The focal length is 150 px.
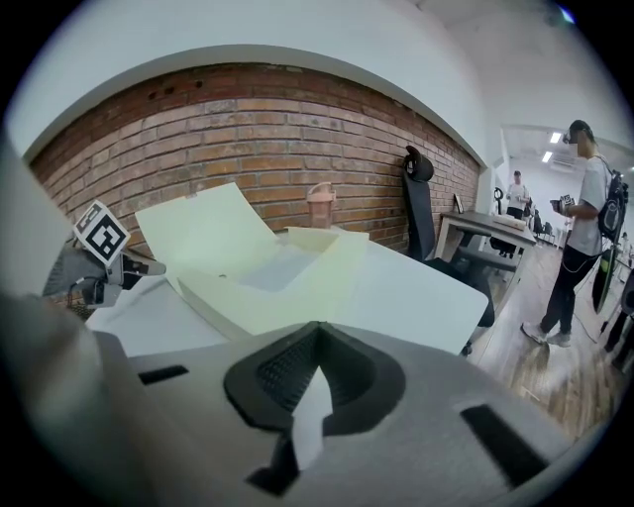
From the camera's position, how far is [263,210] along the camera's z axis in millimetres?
536

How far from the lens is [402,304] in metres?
0.203

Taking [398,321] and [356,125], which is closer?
[398,321]

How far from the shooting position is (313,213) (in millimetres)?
512

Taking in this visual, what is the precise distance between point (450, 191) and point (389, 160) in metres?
0.947

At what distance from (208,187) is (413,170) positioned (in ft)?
2.894

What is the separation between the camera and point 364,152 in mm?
626

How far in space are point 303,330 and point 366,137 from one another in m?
0.820

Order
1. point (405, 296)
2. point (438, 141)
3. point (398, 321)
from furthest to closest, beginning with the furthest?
1. point (438, 141)
2. point (405, 296)
3. point (398, 321)

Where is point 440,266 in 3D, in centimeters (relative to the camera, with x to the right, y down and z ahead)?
(81.6, 11.9, 84.7)

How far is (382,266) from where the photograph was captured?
0.305m

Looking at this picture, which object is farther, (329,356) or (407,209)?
(407,209)

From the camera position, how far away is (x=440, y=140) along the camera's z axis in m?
0.834

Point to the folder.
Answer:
(267,282)

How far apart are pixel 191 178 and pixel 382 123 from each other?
0.908 m

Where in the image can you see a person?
[580, 228]

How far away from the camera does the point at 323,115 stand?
496 mm

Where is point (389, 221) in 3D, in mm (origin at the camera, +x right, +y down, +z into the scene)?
(421, -170, 843)

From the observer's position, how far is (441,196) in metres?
1.041
